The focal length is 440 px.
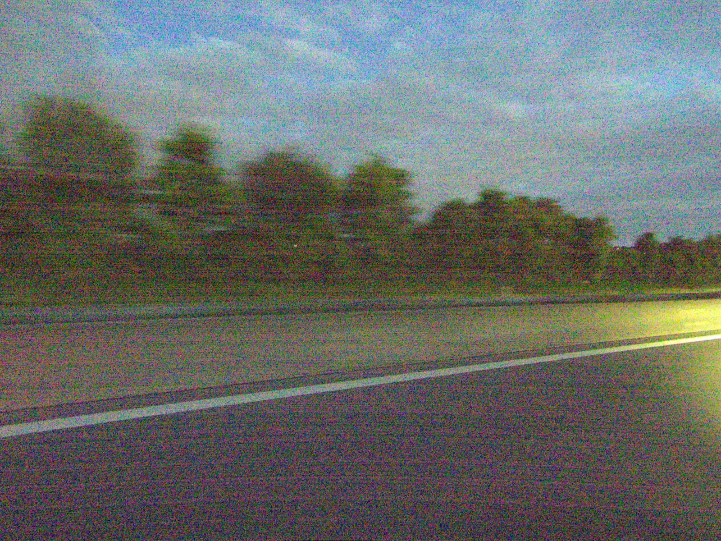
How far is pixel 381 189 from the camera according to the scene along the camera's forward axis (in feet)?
111

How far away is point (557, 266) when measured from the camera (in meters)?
48.8

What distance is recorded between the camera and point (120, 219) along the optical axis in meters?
25.8

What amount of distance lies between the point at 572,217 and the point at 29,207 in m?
53.6

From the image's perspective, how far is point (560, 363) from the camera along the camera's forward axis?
7.31 m

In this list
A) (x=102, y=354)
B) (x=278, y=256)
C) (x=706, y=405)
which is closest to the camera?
(x=102, y=354)

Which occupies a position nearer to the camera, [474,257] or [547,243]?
[474,257]

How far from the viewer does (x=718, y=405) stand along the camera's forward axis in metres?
5.28

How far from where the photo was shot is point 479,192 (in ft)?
147

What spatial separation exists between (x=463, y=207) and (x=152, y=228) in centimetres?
2576

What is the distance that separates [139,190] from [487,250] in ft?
99.1

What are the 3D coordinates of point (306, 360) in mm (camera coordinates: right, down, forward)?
(-749, 1201, 6101)

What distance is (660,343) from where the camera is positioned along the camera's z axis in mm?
9816

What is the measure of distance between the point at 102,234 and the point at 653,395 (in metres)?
27.1

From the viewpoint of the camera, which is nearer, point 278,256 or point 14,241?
point 14,241

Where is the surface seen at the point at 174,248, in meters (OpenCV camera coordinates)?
(-11.80, -1.37, 27.55)

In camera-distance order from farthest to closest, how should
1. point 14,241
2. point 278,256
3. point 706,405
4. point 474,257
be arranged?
point 474,257, point 278,256, point 14,241, point 706,405

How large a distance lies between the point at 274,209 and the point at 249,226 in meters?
2.26

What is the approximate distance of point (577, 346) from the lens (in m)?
9.12

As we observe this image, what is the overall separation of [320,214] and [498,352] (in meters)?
25.9

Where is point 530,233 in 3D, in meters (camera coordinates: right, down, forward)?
(16.23, -3.38, 43.39)

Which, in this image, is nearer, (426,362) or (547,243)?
(426,362)

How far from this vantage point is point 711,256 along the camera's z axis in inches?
2765
